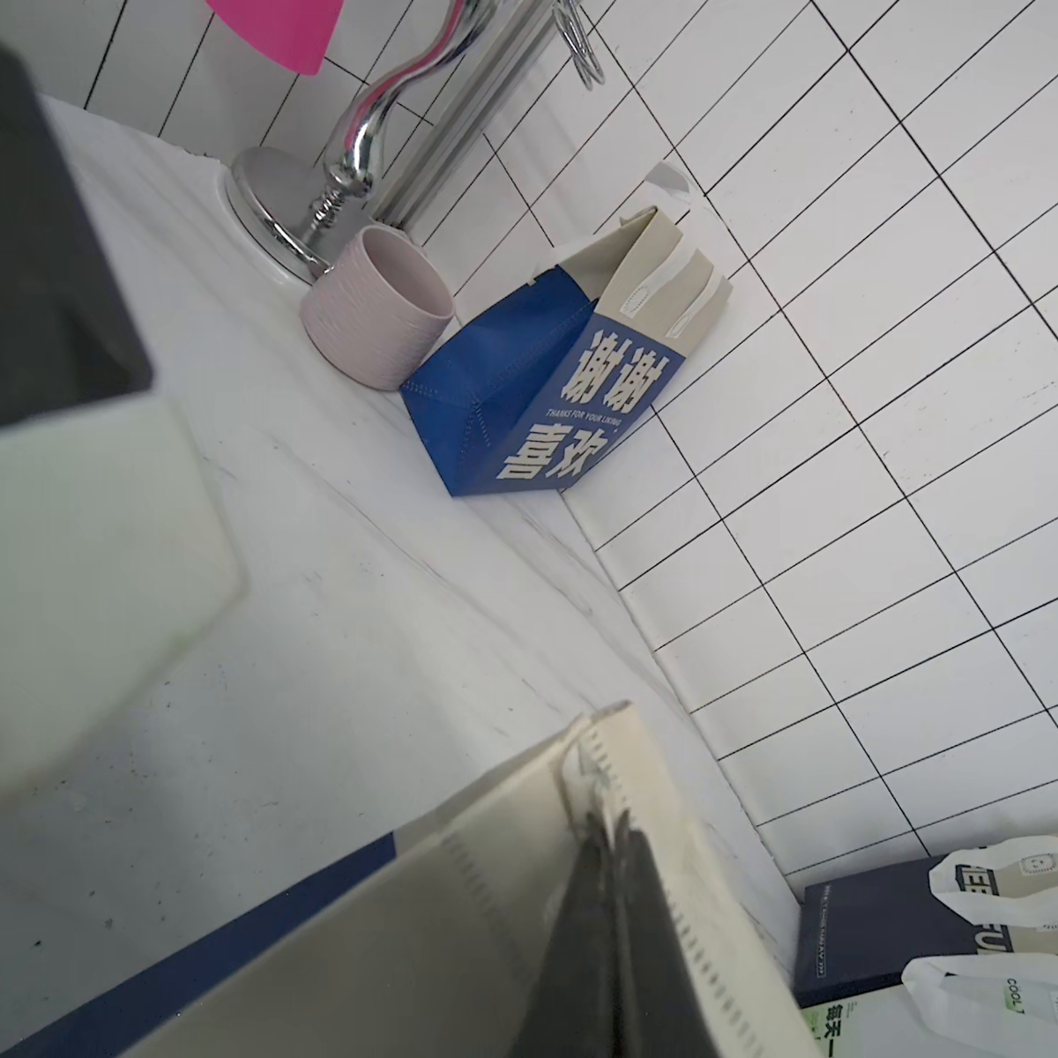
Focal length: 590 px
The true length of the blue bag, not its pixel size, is 10.9 in.
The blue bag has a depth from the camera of 19.1 in.
